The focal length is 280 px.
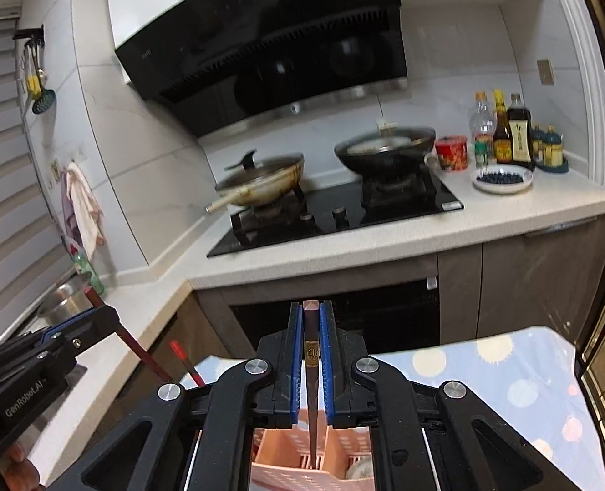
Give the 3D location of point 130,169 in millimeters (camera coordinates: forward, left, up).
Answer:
(762, 553, 240)

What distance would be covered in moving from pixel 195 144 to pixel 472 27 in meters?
1.287

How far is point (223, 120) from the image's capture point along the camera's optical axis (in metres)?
1.021

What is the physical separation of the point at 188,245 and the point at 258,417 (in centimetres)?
100.8

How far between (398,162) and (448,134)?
18.13 inches

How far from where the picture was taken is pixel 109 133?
67.5 cm

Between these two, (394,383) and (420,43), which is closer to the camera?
(394,383)

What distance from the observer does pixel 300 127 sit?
1.070 m

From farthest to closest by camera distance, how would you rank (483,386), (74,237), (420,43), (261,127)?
(261,127), (420,43), (74,237), (483,386)

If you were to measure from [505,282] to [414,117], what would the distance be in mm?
707

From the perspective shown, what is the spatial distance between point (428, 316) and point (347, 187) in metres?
0.550

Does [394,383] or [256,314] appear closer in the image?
[394,383]

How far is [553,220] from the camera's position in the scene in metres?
0.480

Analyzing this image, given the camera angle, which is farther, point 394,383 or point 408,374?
point 408,374

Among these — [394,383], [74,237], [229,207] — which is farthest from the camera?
[229,207]

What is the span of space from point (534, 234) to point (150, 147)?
119.9 cm

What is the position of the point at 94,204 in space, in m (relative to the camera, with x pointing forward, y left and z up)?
(0.711, 0.660, 0.126)

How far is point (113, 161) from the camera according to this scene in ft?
2.272

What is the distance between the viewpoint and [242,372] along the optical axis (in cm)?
7.6

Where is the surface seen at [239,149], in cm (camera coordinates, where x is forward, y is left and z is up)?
(116.0, 27.7, 41.5)

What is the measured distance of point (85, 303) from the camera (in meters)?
0.703

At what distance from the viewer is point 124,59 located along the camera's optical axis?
652 millimetres

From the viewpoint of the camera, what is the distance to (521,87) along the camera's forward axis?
30.36 inches
